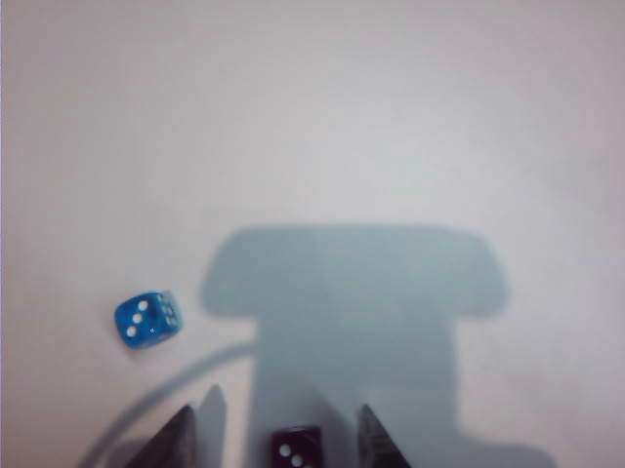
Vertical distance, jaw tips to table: 0.9 in
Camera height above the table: 4.9 in
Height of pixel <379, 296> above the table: 0.0 in
